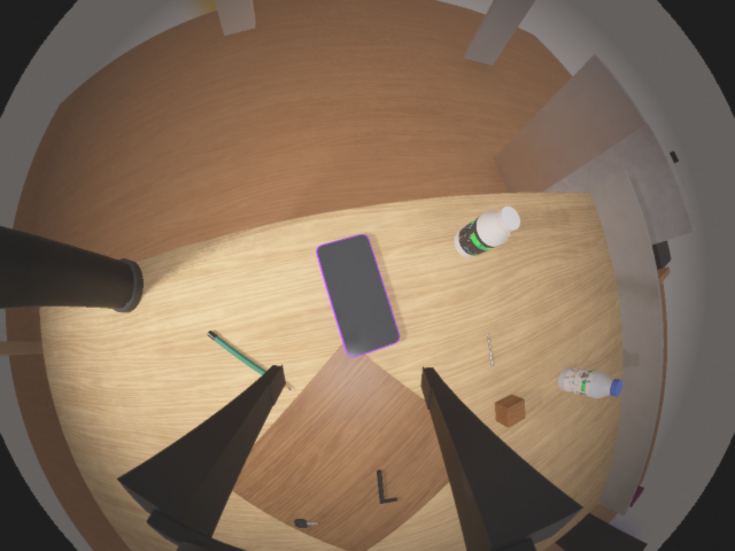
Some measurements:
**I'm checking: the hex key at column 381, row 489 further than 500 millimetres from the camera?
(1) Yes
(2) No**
(2)

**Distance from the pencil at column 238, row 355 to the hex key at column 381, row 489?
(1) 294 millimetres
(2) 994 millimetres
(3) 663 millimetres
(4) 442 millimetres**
(1)

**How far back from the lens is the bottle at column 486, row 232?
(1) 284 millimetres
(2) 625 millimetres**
(1)

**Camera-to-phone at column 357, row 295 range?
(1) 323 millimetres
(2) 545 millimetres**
(1)

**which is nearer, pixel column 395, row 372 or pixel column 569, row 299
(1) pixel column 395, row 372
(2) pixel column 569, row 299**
(1)

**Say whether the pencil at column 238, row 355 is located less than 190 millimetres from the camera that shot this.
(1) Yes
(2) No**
(2)

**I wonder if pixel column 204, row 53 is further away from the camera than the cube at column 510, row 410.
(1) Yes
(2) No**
(1)

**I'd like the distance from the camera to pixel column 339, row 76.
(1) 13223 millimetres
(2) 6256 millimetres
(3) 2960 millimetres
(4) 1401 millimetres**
(4)

